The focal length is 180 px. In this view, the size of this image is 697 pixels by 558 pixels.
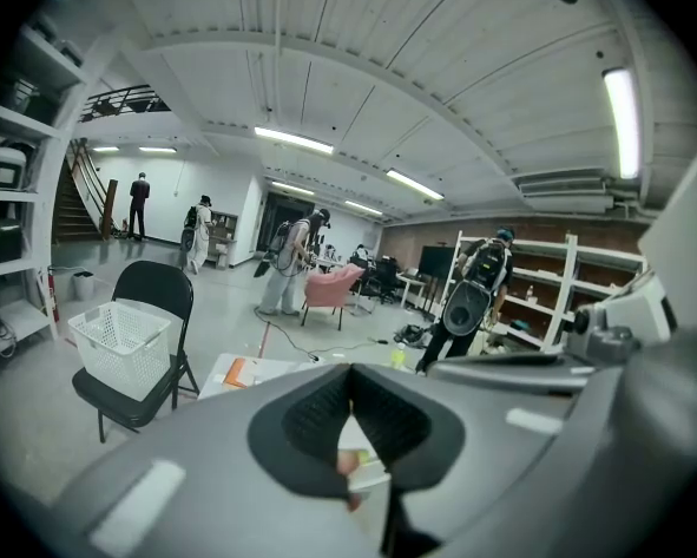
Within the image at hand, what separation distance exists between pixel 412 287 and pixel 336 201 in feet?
10.986

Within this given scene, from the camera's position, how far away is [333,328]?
229.3 centimetres

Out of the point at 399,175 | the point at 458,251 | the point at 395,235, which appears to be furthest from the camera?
the point at 395,235

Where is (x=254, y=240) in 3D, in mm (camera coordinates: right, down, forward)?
(-2991, -1233, 5177)

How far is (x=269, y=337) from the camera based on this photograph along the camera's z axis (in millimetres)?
1667

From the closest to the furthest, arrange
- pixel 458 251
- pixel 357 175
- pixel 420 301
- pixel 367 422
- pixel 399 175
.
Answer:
pixel 367 422, pixel 399 175, pixel 458 251, pixel 357 175, pixel 420 301

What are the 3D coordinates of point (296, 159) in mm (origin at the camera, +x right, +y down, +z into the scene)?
(-1211, -2787, 3598)

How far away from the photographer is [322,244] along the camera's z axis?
3.830m

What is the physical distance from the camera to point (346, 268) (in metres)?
2.672

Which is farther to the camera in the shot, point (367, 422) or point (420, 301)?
point (420, 301)

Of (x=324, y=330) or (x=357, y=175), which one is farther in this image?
(x=357, y=175)

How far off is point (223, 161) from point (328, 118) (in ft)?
9.959

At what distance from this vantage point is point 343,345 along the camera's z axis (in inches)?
75.91

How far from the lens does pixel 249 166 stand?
3557 millimetres

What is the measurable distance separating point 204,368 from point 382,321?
260.2cm

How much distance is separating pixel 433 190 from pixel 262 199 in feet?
15.716

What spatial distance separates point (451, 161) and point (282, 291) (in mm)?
3268

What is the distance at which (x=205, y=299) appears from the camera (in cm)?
201.1

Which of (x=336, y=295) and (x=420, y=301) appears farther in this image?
(x=420, y=301)

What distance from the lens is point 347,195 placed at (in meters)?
5.008

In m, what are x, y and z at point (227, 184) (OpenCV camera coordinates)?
(-2.908, -2.258, 3.462)

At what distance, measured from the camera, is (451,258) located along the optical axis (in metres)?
3.502

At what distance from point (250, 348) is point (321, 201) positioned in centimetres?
468.2
